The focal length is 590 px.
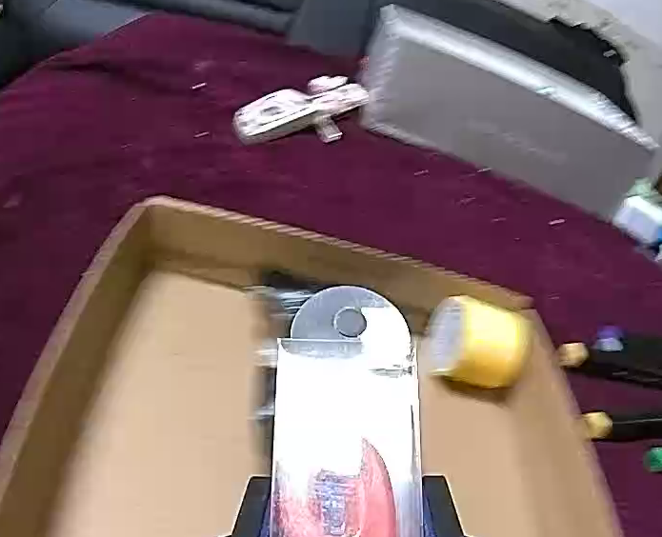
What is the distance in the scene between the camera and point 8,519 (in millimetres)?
129

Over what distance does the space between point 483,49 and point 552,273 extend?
1.121 ft

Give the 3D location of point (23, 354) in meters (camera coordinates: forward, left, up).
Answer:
(0.208, 0.123, -0.031)

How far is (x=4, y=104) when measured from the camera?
356mm

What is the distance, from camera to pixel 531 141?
519 mm

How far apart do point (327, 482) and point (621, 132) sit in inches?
20.69

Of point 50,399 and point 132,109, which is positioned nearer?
point 50,399

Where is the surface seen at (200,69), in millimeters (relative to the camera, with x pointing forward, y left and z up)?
(498, 116, 182)

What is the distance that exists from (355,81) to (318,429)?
1.847 feet

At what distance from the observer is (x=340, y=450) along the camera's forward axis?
0.328ft

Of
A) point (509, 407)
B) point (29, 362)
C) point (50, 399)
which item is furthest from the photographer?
point (509, 407)

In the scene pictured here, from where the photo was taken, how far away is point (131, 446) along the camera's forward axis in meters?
0.191

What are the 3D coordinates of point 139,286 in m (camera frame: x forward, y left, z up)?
(0.260, 0.088, -0.007)

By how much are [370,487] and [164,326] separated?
0.170 m

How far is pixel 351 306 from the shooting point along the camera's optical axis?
0.408 ft

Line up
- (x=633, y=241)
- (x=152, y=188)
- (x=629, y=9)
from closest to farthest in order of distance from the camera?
(x=152, y=188)
(x=633, y=241)
(x=629, y=9)

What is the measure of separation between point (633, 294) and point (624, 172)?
14.3 centimetres

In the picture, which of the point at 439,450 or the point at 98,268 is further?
the point at 439,450

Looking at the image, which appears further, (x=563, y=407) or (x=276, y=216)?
(x=276, y=216)

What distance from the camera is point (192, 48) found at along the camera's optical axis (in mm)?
552

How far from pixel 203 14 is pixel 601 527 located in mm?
1439

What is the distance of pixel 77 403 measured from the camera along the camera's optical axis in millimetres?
189

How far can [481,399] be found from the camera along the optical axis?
275 millimetres
